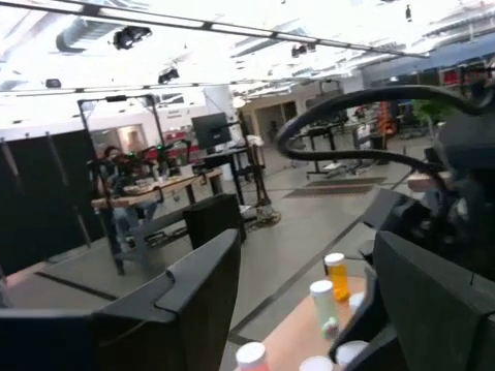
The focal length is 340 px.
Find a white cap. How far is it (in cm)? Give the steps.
Position in the image: (250, 356)
Opposite edges: (236, 354), (266, 354)
Size in the image = 266 - 236 = 30 px
Physical size: about 2.7 cm
Depth = focal length * physical size / size in the image = 340 * 2.7 / 30 = 30.6 cm
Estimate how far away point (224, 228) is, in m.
3.602
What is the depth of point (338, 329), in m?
0.392
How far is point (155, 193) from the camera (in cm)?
320.4
